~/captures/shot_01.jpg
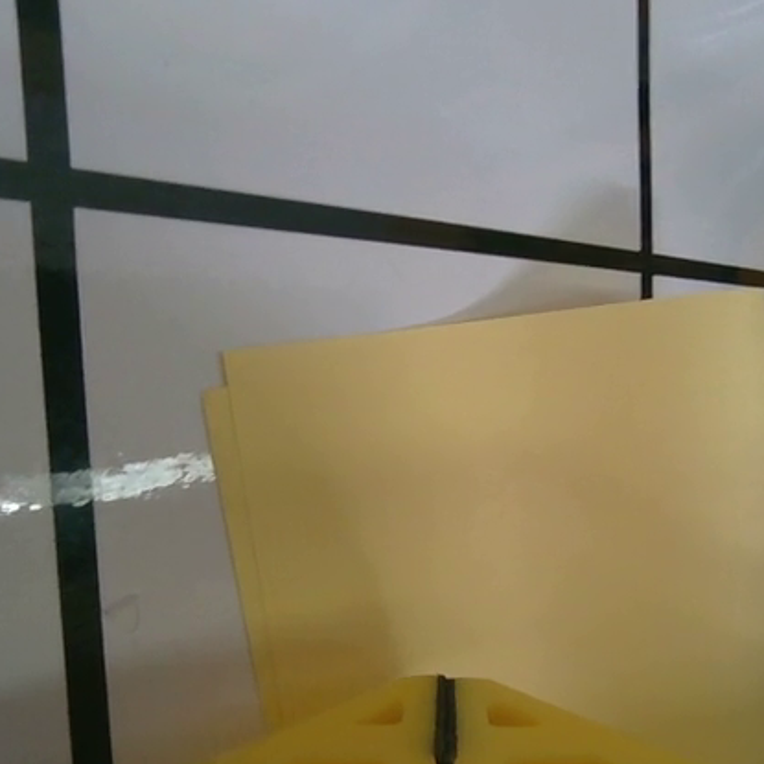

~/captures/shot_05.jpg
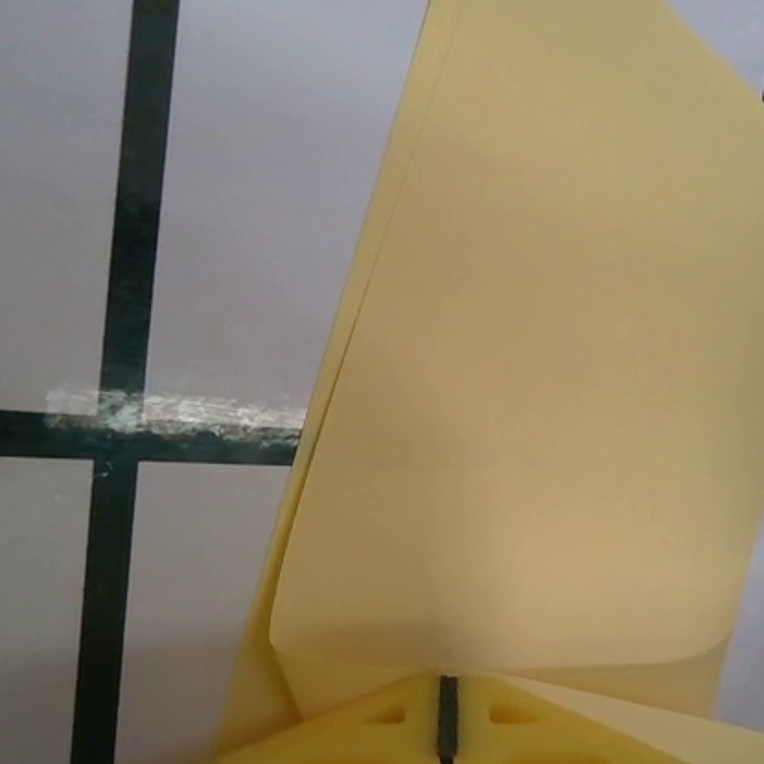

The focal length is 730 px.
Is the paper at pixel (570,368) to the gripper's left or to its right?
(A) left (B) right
(B) right
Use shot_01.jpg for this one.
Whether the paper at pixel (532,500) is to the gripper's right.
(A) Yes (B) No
(A) Yes
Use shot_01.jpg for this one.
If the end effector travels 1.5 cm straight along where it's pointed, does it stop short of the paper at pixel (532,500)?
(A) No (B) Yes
(B) Yes
